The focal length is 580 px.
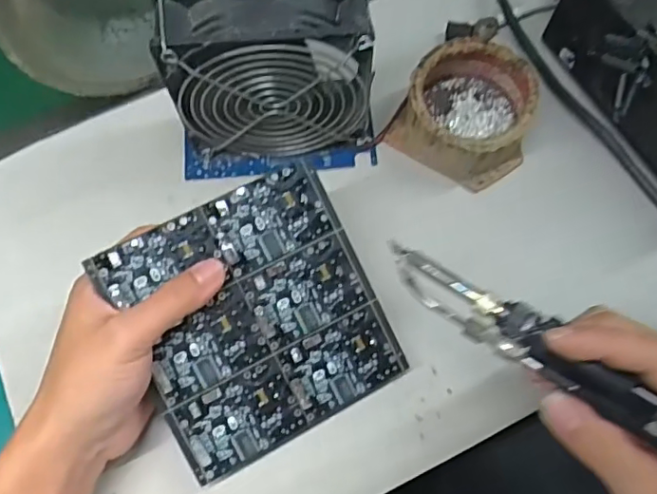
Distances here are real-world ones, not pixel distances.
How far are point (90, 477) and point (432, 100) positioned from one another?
32.9 centimetres

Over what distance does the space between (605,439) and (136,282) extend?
24.6 centimetres

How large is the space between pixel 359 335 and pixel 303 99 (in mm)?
148

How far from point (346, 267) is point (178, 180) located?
14.7cm

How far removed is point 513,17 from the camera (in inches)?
17.26

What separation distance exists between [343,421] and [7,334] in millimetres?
220

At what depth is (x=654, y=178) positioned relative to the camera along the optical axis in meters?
0.392

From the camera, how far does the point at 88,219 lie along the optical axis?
40.2 centimetres

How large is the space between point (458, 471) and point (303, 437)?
0.236 metres

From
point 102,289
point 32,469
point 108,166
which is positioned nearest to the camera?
point 32,469

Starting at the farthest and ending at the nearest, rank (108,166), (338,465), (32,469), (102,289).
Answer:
(108,166)
(338,465)
(102,289)
(32,469)

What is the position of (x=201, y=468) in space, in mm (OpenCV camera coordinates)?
(-71, 124, 326)

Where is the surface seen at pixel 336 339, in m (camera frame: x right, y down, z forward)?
(0.005, 0.054, 0.342)

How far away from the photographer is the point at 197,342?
0.325 metres

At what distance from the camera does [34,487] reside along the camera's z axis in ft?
0.937

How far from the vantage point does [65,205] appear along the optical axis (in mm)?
405

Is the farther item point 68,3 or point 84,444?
point 68,3

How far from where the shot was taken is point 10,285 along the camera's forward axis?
38.2 cm

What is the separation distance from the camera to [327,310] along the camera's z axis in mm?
340

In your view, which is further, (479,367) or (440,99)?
(440,99)

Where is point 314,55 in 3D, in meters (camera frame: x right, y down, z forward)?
(-0.008, -0.106, 0.322)

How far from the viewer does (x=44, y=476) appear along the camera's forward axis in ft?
0.941

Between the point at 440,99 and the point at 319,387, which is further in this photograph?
the point at 440,99
